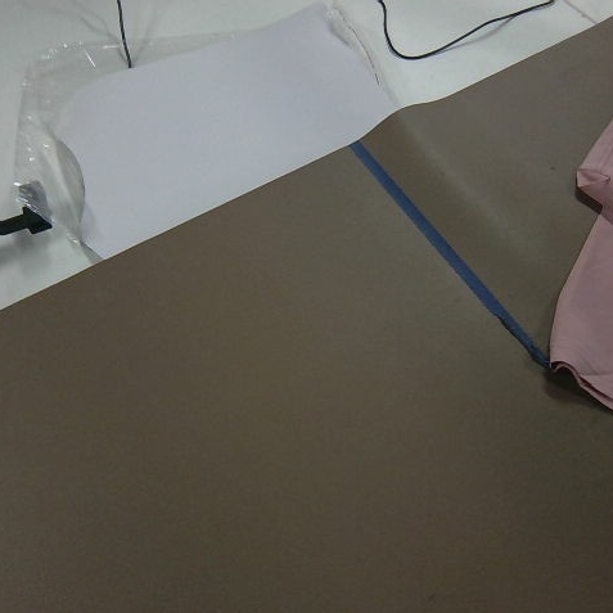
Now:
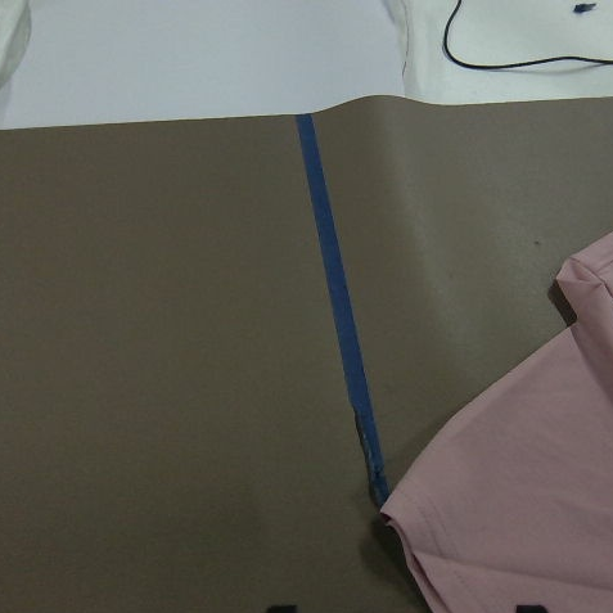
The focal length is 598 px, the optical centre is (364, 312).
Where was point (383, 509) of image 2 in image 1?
[553, 359]
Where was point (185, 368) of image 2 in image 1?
[381, 334]
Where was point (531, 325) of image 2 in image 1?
[576, 222]
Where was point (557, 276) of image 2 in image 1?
[577, 185]
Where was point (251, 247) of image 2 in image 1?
[375, 244]
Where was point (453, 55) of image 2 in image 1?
[401, 54]
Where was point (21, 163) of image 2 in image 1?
[191, 251]
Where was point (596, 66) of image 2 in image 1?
[509, 20]
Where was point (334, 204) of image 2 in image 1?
[411, 195]
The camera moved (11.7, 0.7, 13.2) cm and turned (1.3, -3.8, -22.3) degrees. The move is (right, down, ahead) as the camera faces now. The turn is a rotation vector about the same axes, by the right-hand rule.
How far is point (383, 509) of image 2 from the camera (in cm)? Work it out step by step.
Match in image 1: (553, 359)
Lens distortion: small
With the camera's turn undone = (553, 359) rotated by (-1.3, 3.8, 22.3) degrees = (562, 451)
Parallax in x = 562 − 383 = 179 px
Pixels from centre = 562 − 364 = 198 px
Depth = (focal length × move right − pixels from centre × move ahead) ÷ parallax = (598 × 11.7 − 198 × 13.2) ÷ 179 = (6996.6 − 2613.6) ÷ 179 = 4383 ÷ 179 = 24.5 cm
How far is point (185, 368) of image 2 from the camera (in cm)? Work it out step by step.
Match in image 1: (381, 334)
Lens distortion: small
With the camera's turn undone = (381, 334) rotated by (-1.3, 3.8, 22.3) degrees = (408, 360)
Parallax in x = 408 − 185 = 223 px
Pixels from centre = 408 − 364 = 44 px
Depth = (focal length × move right − pixels from centre × move ahead) ÷ parallax = (598 × 11.7 − 44 × 13.2) ÷ 223 = (6996.6 − 580.8) ÷ 223 = 6415.8 ÷ 223 = 28.8 cm
